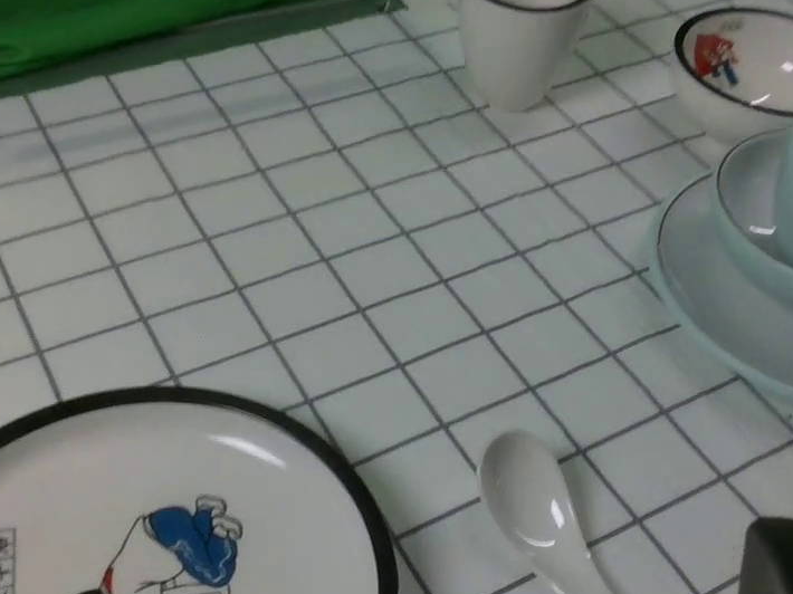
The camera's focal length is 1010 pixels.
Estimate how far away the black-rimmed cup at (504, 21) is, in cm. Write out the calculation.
Real size ≈ 6.9 cm
Edge pixels: (458, 6), (572, 44)
Apparent size = √((572 - 458)² + (44 - 6)²) = 120 px
Depth = focal length × real size / apparent size = 1010 × 6.9 / 120 = 58.1 cm
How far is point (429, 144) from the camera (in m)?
0.587
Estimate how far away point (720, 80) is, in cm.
63.0
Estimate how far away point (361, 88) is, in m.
0.615
